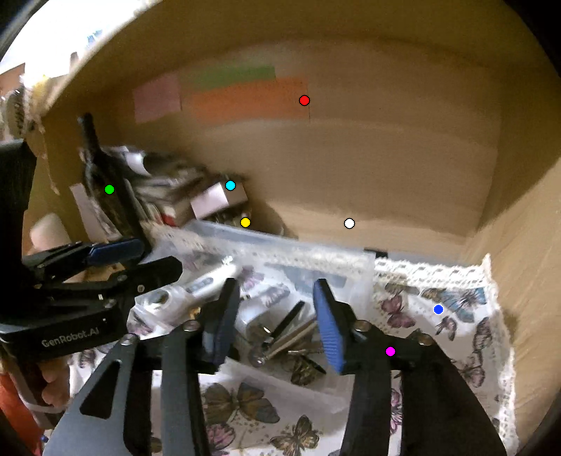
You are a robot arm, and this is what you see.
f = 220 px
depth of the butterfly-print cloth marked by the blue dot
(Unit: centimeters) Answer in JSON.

{"estimate_cm": 21.6}

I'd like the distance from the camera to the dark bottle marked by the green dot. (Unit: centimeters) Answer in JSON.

{"estimate_cm": 26.2}

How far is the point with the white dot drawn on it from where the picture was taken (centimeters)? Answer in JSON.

{"estimate_cm": 35.3}

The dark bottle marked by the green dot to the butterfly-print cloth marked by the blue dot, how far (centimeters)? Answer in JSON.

{"estimate_cm": 51.1}

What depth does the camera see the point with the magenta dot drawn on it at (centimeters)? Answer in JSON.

{"estimate_cm": 6.4}

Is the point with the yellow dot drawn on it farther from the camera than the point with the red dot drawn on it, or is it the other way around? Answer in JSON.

{"estimate": "point with the yellow dot drawn on it"}

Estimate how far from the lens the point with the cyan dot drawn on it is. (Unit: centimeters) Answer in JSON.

{"estimate_cm": 34.4}

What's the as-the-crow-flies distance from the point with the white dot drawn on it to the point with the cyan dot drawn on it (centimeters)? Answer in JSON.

{"estimate_cm": 20.8}

